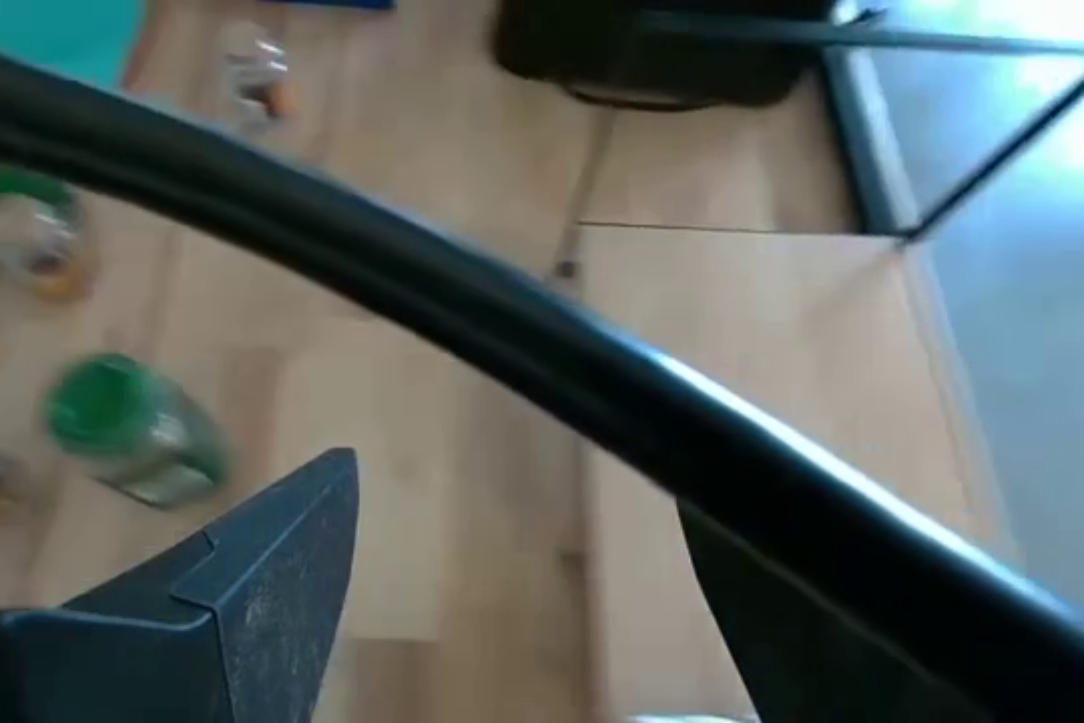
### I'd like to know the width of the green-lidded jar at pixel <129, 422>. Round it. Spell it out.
Five centimetres

